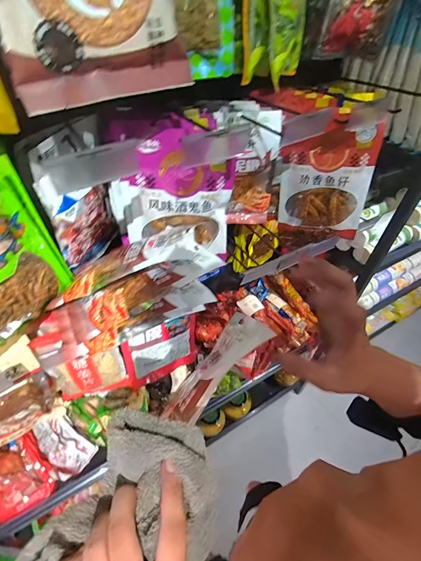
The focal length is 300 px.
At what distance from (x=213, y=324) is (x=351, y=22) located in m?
0.861

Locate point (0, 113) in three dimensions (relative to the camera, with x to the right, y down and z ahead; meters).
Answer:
(-0.230, -0.183, 0.331)

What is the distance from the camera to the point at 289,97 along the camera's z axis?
2.259 ft

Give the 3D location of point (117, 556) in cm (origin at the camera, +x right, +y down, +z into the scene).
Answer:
(-6.5, 19.3, 21.2)

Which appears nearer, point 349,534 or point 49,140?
point 349,534

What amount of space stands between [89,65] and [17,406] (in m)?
0.599

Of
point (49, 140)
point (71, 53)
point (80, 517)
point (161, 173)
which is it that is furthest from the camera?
point (161, 173)

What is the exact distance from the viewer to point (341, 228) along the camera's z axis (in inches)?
29.14

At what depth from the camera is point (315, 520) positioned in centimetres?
30.6

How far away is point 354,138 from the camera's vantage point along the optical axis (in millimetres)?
606

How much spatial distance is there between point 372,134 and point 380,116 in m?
0.031

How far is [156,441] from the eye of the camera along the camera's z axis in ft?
0.793

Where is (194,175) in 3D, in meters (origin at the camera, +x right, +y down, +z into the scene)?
(-0.028, -0.183, 0.524)

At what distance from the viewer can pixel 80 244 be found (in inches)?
23.07

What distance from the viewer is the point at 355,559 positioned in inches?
9.42

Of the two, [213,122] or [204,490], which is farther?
[213,122]

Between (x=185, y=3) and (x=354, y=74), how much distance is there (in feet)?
1.915

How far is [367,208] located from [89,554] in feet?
3.767

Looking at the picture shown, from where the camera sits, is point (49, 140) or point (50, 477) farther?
point (50, 477)

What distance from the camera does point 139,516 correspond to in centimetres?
23.5

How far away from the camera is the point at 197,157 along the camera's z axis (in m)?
0.472

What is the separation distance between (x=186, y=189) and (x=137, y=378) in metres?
0.474

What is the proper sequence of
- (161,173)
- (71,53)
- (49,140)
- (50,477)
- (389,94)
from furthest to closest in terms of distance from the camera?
(50,477), (389,94), (161,173), (49,140), (71,53)
